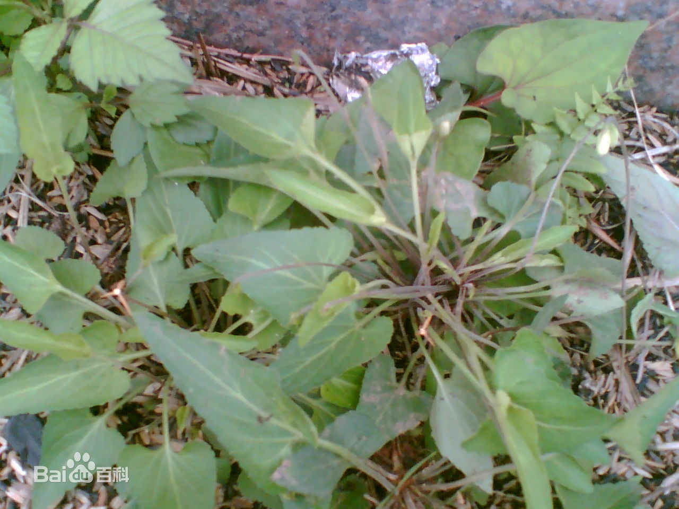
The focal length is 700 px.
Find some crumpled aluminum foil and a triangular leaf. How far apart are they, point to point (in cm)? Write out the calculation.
Crumpled aluminum foil: at (379, 66), depth ≈ 32.9 cm
Triangular leaf: at (233, 396), depth ≈ 23.9 cm
Gap across the image ≈ 14.9 cm
Depth gap = 32.9 − 23.9 = 9.0 cm
Straight-line distance = √(gap across the image² + depth gap²) = √(14.9² + 9.0²) = 17.4 cm
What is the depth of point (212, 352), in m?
0.236
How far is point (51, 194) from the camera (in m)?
0.309
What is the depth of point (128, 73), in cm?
25.8
